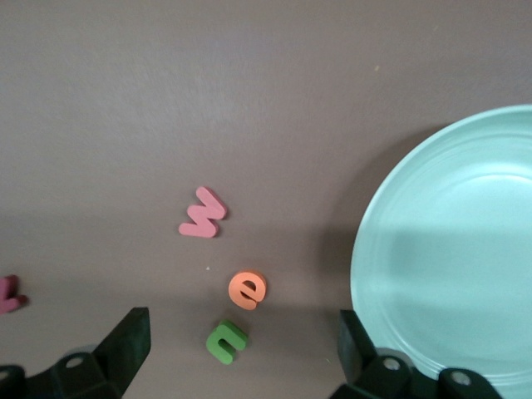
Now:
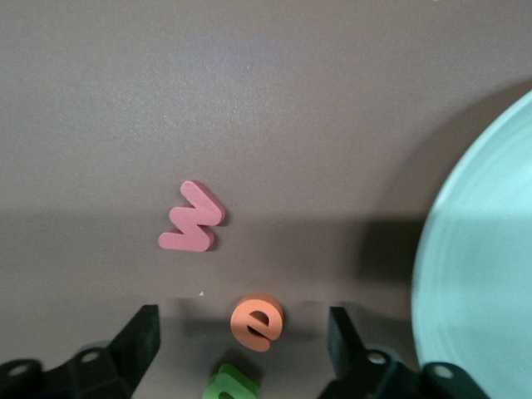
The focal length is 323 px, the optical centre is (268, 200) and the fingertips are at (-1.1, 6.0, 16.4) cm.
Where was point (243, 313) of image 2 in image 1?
[237, 282]
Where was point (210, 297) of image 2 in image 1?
[214, 270]
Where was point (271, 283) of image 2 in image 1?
[258, 261]
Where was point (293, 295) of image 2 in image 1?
[274, 270]
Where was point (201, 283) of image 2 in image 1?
[208, 261]
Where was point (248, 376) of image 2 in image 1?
[240, 327]
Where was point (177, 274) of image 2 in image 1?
[190, 254]
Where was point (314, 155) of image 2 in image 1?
[291, 171]
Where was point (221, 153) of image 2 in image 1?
[225, 167]
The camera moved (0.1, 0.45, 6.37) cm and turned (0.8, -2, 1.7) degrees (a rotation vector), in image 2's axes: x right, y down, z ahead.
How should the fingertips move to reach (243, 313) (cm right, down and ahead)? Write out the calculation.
In image 1: (237, 282)
Lens distortion: small
With the camera's turn undone = (237, 282) rotated by (-0.8, 2, -1.7) degrees = (251, 287)
Parallax in y = 287 - 313 = -26 px
Pixels from centre = 287 - 200 = 87 px
Depth = (focal length * move down - pixels from centre * move ahead) / parallax = (323 * 0.45 - 87 * 6.37) / (-26) = (145.35 - 554.19) / (-26) = -408.84 / (-26) = 15.7 cm
Right of the camera = (x - centre x) * depth / focal length = (243 - 268) * 15.7 / 323 = -1.2 cm
Down from the camera = (y - centre y) * depth / focal length = (313 - 200) * 15.7 / 323 = 5.5 cm
Offset = (right, down, depth) - fingertips = (-1.2, 5.5, 15.7) - (-1.1, 6.0, 16.4) = (-0.1, -0.5, -0.7) cm
Between the fingers? yes
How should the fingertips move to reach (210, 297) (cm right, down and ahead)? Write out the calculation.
In image 1: (214, 270)
Lens distortion: small
With the camera's turn undone = (214, 270) rotated by (-0.8, 2, -1.7) degrees = (228, 276)
Parallax in y = 276 - 297 = -21 px
Pixels from centre = 276 - 200 = 76 px
Depth = (focal length * move down - pixels from centre * move ahead) / parallax = (323 * 0.45 - 76 * 6.37) / (-21) = (145.35 - 484.12) / (-21) = -338.77 / (-21) = 16.1 cm
Right of the camera = (x - centre x) * depth / focal length = (210 - 268) * 16.1 / 323 = -2.9 cm
Down from the camera = (y - centre y) * depth / focal length = (297 - 200) * 16.1 / 323 = 4.8 cm
Offset = (right, down, depth) - fingertips = (-2.9, 4.8, 16.1) - (-1.1, 6.0, 16.4) = (-1.8, -1.2, -0.3) cm
Between the fingers? maybe
